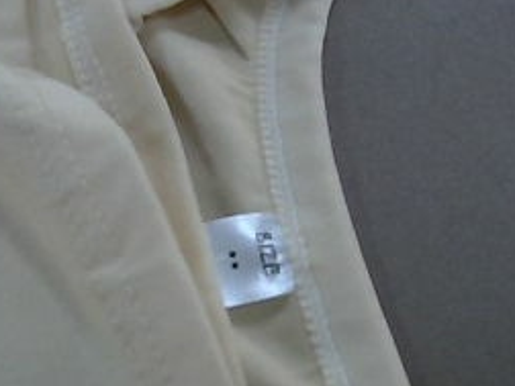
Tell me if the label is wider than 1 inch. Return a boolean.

False

